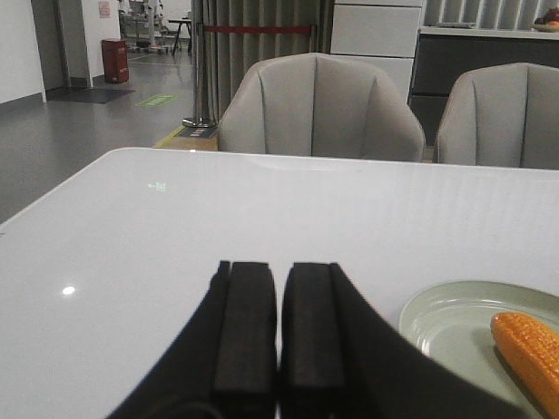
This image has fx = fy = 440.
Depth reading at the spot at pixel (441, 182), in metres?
0.766
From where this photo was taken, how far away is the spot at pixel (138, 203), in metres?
0.640
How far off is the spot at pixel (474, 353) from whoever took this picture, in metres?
0.370
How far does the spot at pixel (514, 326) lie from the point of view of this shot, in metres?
0.348
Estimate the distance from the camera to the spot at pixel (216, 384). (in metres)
0.073
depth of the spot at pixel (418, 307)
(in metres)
0.400
